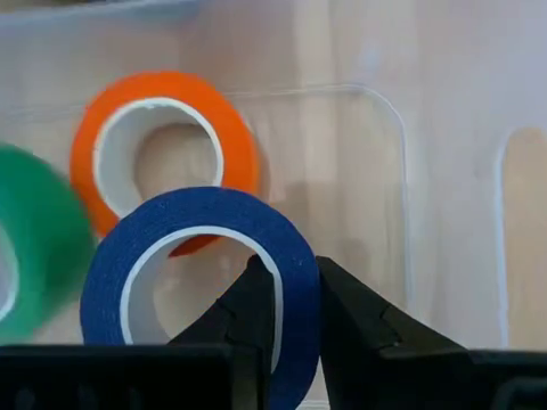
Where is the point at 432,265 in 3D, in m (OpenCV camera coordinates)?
(0.057, 0.022, 0.135)

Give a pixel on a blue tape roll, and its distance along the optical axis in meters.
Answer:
(201, 284), 0.137 meters

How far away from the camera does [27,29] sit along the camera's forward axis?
144mm

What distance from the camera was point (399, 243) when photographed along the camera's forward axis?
0.445ft

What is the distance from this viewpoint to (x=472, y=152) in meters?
0.135

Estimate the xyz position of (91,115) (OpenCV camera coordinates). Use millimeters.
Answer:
(-62, -31, 123)

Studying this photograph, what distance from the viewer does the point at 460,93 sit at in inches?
5.34

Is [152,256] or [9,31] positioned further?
[9,31]

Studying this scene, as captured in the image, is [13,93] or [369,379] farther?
[13,93]

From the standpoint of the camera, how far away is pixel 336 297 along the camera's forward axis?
0.079 meters

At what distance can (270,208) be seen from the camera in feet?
0.302

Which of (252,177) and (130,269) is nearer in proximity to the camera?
(130,269)

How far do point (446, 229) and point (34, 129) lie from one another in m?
0.165

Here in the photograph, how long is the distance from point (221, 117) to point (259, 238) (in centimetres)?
4.9

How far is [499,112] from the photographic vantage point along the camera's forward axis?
134 millimetres

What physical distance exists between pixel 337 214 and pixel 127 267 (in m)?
0.077

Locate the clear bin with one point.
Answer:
(457, 171)

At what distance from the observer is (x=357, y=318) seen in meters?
0.069

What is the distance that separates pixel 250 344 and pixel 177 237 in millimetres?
40
